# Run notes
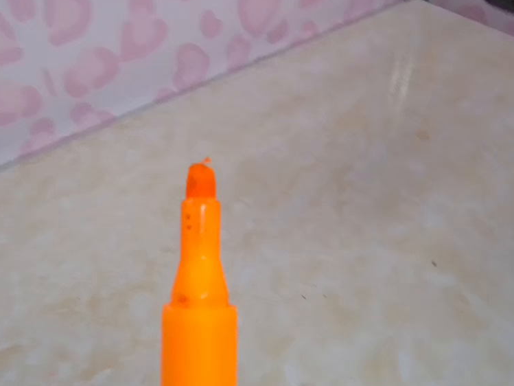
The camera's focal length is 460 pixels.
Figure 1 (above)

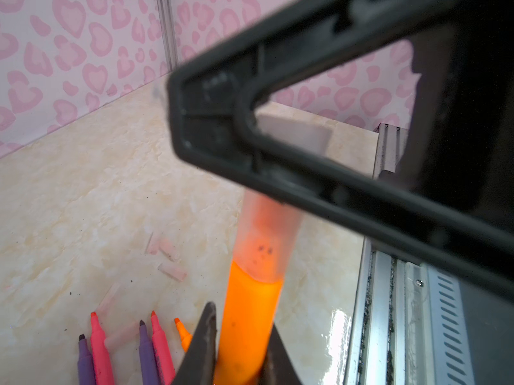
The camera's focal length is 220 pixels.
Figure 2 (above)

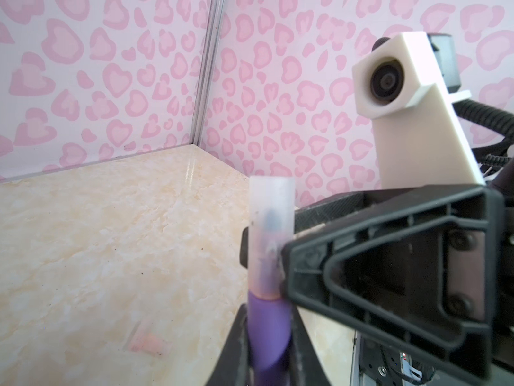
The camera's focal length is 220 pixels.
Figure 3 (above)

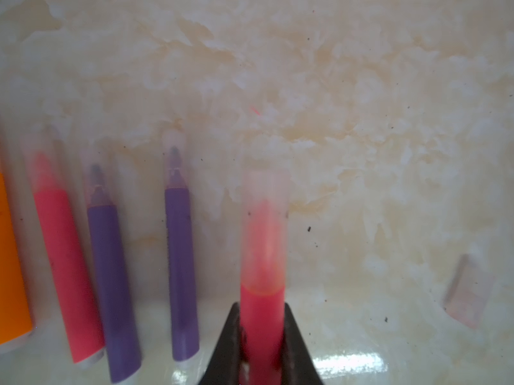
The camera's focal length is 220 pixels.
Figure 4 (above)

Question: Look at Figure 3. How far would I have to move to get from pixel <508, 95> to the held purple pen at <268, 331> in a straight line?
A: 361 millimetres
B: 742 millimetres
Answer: B

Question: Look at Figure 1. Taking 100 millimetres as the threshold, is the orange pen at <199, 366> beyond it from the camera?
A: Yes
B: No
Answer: B

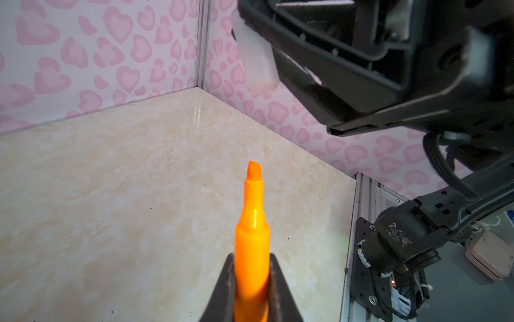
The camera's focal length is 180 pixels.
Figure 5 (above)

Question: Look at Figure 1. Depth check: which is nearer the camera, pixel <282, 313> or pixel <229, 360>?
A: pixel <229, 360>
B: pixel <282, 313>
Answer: A

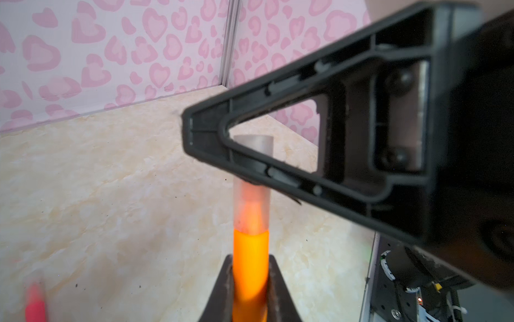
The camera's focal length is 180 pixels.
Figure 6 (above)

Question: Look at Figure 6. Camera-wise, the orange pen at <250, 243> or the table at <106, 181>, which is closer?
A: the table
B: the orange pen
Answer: B

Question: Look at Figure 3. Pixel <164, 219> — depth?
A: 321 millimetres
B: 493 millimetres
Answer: B

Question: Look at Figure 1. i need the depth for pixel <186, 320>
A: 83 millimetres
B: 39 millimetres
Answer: A

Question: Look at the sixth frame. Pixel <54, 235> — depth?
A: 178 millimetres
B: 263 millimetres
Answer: B

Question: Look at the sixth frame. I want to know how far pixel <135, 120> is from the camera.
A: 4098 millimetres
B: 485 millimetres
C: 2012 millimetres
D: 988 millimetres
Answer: B

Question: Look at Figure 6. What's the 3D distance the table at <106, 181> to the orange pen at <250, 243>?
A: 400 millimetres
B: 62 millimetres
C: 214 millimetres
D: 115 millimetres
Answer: A

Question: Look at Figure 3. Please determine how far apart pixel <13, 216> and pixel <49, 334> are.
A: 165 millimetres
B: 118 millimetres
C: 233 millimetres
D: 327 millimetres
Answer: C

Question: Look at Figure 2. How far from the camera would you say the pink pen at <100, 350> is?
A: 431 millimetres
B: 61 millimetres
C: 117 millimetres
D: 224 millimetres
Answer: D

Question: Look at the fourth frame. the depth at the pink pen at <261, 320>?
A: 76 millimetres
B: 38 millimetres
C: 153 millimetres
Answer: A

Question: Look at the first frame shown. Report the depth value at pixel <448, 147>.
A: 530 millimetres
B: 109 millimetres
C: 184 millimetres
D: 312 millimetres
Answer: A

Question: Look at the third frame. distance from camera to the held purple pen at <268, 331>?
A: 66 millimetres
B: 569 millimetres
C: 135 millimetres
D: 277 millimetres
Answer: A

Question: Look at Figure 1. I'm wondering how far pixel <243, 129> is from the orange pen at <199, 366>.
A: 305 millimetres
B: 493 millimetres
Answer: B

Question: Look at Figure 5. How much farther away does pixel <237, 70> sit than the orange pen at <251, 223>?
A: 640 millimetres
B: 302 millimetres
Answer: A

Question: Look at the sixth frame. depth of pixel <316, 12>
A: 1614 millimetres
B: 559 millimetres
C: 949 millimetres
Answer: B

